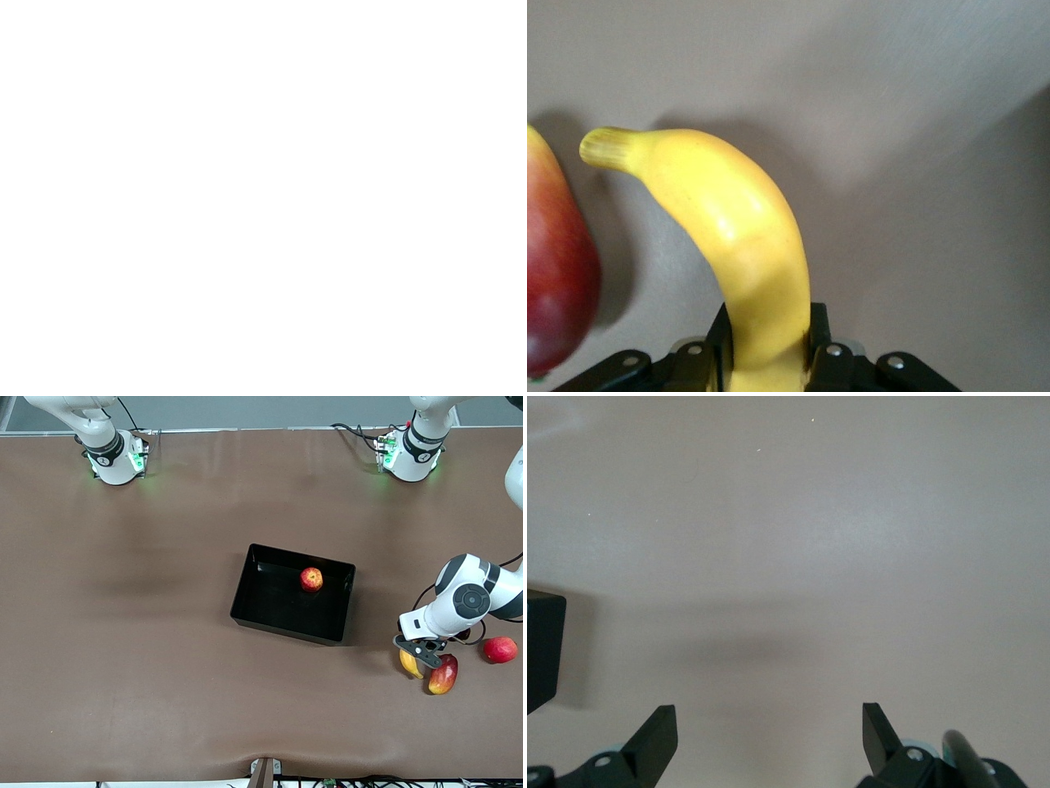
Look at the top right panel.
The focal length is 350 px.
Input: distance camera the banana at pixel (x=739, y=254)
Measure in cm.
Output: 12.9cm.
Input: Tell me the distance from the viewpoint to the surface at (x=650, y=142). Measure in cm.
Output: 13.9cm.
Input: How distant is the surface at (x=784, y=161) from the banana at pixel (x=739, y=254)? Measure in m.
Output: 0.067m.
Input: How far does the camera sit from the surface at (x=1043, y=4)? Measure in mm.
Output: 162mm.
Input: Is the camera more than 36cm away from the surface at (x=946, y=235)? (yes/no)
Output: No.
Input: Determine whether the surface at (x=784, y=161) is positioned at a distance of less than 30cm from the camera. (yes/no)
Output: Yes.
